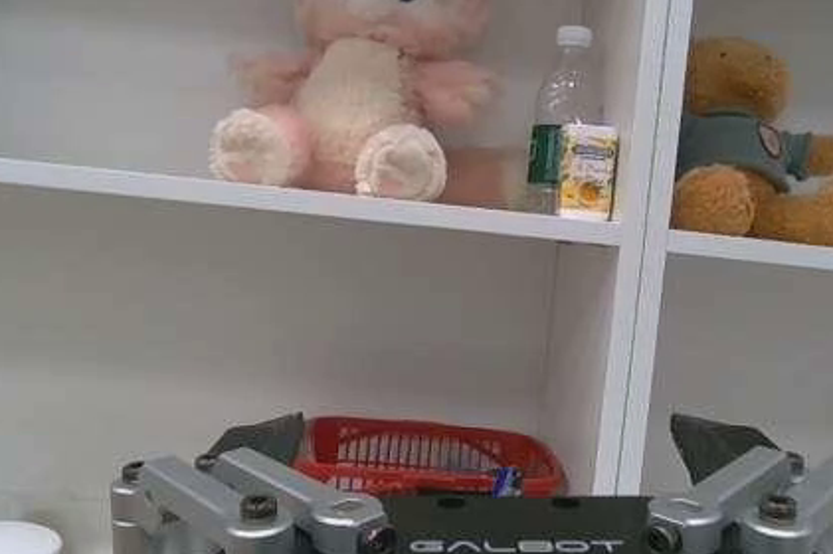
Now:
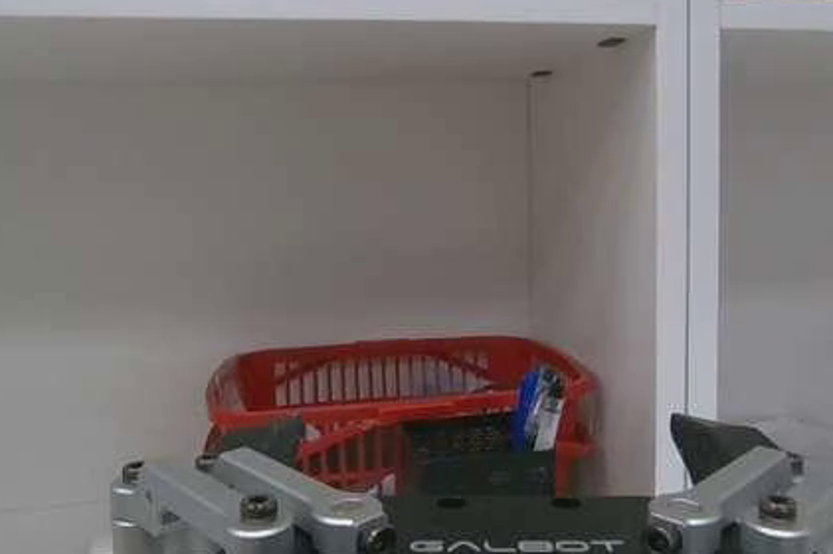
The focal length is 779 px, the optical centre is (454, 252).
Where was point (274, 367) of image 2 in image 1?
[339, 429]
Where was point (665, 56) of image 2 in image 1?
[624, 269]
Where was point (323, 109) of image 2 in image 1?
[402, 246]
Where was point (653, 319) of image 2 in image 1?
[597, 444]
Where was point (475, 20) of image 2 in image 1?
[496, 233]
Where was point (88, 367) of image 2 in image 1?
[209, 409]
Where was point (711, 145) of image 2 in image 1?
[651, 330]
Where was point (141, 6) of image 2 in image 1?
[289, 205]
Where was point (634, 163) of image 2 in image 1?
[601, 332]
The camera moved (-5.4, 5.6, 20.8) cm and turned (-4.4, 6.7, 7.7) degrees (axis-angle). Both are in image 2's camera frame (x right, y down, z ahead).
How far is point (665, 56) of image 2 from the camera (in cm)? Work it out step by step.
Match in image 1: (624, 269)
Lens distortion: small
With the camera's turn undone = (624, 269) rotated by (4.4, -6.7, -7.7) degrees = (528, 193)
Shift in x = 528 − 665 = -137 px
Pixels from centre = 528 − 454 = 74 px
Depth = (focal length × move right − pixels from centre × move ahead) ÷ shift = (779 × (-5.4) − 74 × 20.8) ÷ (-137) = (-4206.6 − 1539.2) ÷ (-137) = -5745.8 ÷ (-137) = 41.9 cm
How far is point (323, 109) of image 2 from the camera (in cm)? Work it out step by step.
Match in image 1: (402, 246)
Lens distortion: small
With the camera's turn undone = (402, 246) rotated by (4.4, -6.7, -7.7) degrees = (305, 199)
Shift in y = 199 − 109 = 90 px
Pixels from centre = 199 − 252 = -53 px
Depth = (focal length × move down − pixels from centre × move ahead) ÷ shift = (779 × 5.6 − (-53) × 20.8) ÷ 90 = (4362.4 − (-1102.4)) ÷ 90 = 5464.8 ÷ 90 = 60.7 cm
